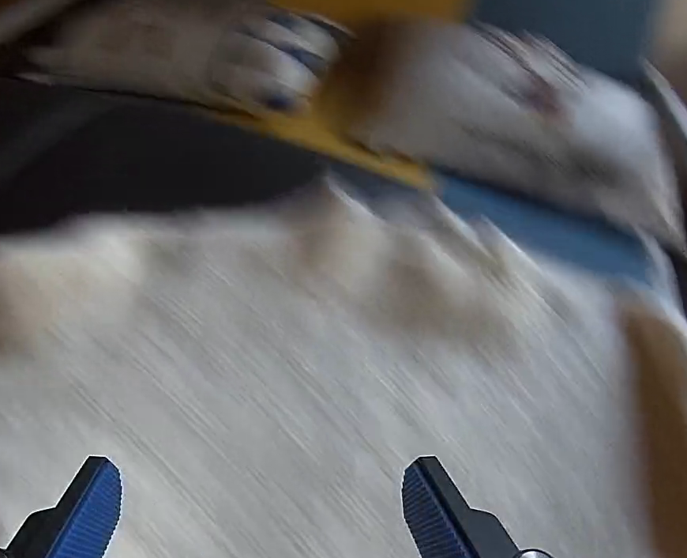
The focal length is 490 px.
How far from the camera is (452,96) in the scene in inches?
24.42

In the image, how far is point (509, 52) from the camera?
0.60 metres

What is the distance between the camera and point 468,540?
0.264ft

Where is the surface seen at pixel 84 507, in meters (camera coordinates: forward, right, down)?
(0.081, -0.052, 0.046)

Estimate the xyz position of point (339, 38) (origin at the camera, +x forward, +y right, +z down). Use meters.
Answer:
(0.716, 0.008, -0.384)

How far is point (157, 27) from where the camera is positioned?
0.60 meters

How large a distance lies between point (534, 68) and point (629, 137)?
17.0 centimetres

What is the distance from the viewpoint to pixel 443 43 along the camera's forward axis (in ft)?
2.01

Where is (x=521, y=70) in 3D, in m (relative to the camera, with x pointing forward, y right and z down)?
(0.605, 0.255, -0.290)

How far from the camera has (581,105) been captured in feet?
1.98

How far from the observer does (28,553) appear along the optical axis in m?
0.06

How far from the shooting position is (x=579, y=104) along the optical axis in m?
0.60

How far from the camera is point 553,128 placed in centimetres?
61.9
